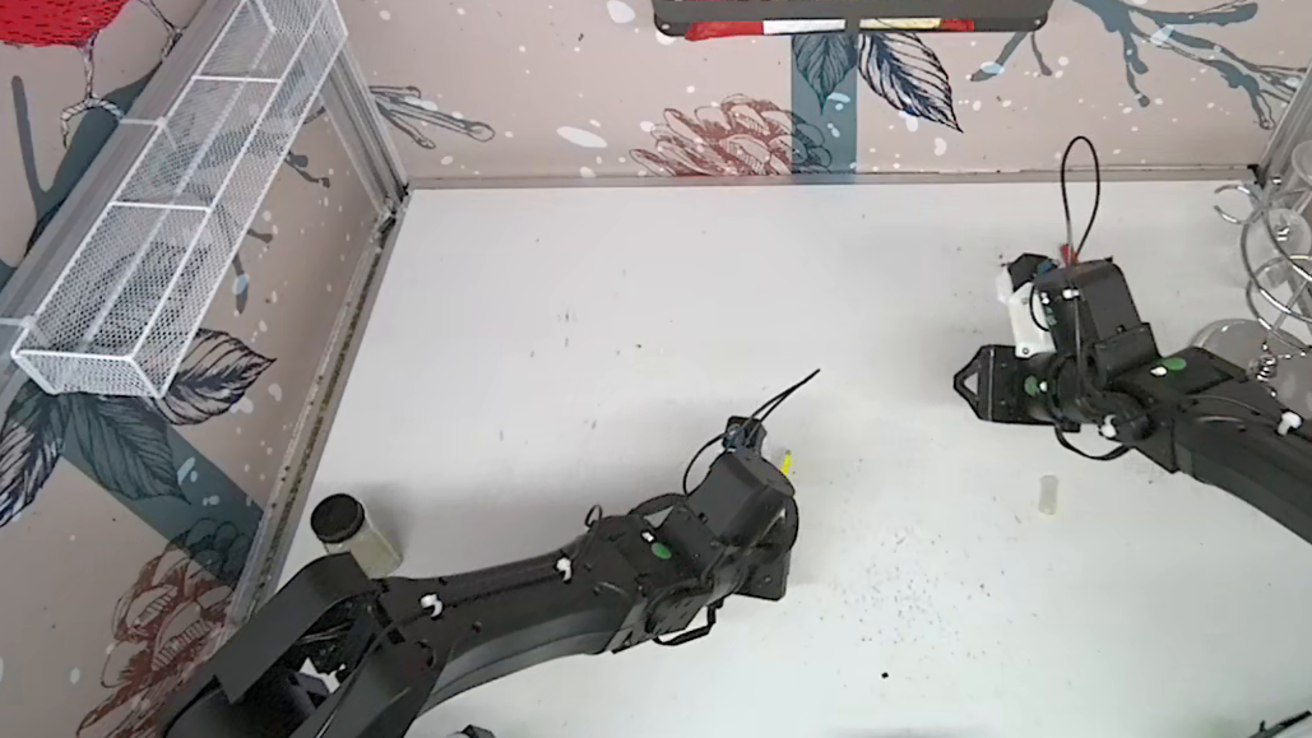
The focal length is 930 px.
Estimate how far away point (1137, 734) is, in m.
0.81
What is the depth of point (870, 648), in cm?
85.3
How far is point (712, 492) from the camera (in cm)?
68.5
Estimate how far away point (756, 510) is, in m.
0.69
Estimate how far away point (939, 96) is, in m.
1.20
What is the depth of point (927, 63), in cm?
115.4
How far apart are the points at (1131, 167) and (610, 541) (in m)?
0.92
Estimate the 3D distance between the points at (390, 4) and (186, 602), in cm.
66.1
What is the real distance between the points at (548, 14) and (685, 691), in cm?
74.4
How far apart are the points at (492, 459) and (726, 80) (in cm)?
53.4
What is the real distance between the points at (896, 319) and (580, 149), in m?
0.48
